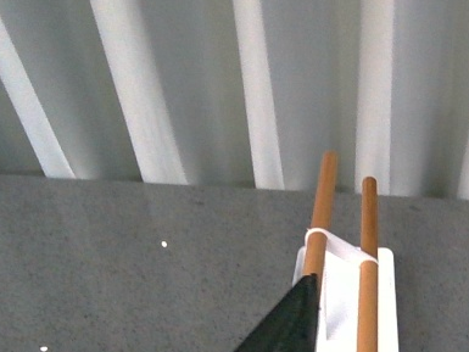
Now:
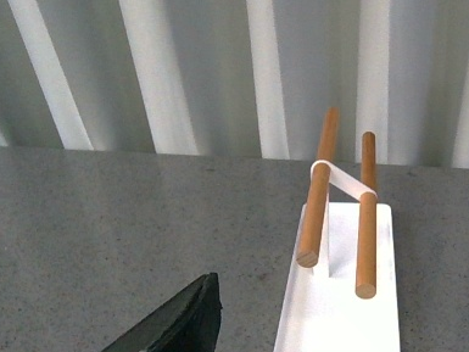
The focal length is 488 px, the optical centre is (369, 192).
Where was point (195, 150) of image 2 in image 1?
[184, 179]
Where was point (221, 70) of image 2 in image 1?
[210, 95]
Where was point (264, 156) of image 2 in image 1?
[258, 186]
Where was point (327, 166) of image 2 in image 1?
[323, 235]
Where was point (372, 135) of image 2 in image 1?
[373, 181]
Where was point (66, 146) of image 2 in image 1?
[46, 174]
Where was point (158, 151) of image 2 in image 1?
[145, 180]
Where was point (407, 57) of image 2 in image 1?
[411, 87]
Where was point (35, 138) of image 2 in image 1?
[14, 163]
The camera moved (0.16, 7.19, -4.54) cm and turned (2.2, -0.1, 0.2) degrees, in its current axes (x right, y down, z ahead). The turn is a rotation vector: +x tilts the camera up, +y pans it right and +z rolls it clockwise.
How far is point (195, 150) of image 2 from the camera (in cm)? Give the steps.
Same point in image 1: (184, 179)
Lens distortion: small
Without the rotation = (184, 179) rotated by (-2.2, 0.1, -0.2) degrees = (185, 198)
Disparity in y = 198 − 150 = 48 px
Pixels from centre = 198 − 192 = 6 px
Depth = (focal length × move down − pixels from centre × move ahead) ÷ disparity = (488 × 7.19 − 6 × (-4.54)) ÷ 48 = (3508.72 − (-27.24)) ÷ 48 = 3535.96 ÷ 48 = 73.7 cm
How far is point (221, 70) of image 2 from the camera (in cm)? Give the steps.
Same point in image 1: (210, 95)
Lens distortion: small
Without the rotation = (210, 95) rotated by (-2.2, 0.1, -0.2) degrees = (212, 115)
Disparity in y = 115 − 70 = 45 px
Pixels from centre = 115 − 192 = -77 px
Depth = (focal length × move down − pixels from centre × move ahead) ÷ disparity = (488 × 7.19 − (-77) × (-4.54)) ÷ 45 = (3508.72 − 349.58) ÷ 45 = 3159.14 ÷ 45 = 70.2 cm
